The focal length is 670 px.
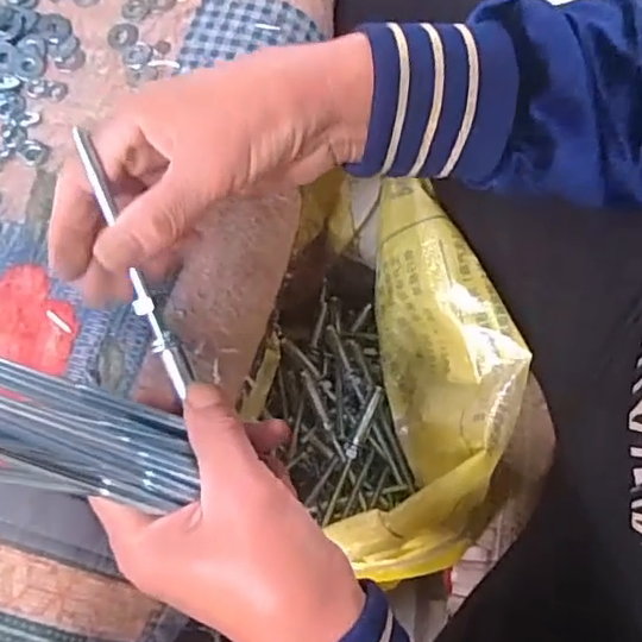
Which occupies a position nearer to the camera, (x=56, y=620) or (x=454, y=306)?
(x=56, y=620)

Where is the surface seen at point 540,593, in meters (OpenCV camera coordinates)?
(0.130, 0.162, 0.400)

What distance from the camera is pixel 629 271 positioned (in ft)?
1.37

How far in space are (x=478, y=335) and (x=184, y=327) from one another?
0.668ft

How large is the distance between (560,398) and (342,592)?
25.1cm

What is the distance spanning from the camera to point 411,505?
37.2cm

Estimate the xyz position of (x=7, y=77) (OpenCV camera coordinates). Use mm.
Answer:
(-193, -150, 414)

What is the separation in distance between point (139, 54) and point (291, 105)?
192 mm

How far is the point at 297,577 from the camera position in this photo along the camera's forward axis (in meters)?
0.24

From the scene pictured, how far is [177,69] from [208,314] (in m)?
0.15

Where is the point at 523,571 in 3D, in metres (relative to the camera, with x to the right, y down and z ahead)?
(0.124, 0.153, 0.411)

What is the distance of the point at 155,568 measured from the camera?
248 millimetres

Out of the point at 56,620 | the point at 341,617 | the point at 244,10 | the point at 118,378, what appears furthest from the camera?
the point at 244,10

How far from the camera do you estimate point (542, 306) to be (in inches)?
17.63

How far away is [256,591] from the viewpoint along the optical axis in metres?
0.24

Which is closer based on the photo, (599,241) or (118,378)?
(118,378)

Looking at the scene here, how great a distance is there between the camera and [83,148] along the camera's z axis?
11.16 inches

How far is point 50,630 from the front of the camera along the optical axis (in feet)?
0.94

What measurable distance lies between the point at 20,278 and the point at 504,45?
10.38 inches

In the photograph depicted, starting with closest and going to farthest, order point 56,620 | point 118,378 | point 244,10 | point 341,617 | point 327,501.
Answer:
point 341,617
point 56,620
point 118,378
point 244,10
point 327,501

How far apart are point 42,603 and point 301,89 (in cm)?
24.1

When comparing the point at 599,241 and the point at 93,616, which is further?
the point at 599,241

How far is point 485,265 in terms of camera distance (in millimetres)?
463
